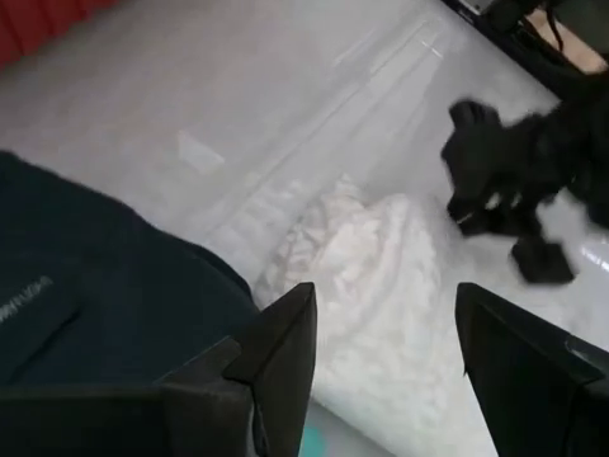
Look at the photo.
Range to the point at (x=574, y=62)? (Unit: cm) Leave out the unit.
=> 61.9
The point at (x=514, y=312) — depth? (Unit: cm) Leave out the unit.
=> 8.1
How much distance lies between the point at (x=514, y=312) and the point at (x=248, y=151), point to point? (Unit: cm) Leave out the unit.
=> 37.6
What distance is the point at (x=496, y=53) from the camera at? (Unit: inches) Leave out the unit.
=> 24.3
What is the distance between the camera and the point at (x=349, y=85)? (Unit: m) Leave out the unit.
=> 0.505
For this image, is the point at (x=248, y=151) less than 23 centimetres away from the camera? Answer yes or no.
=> no
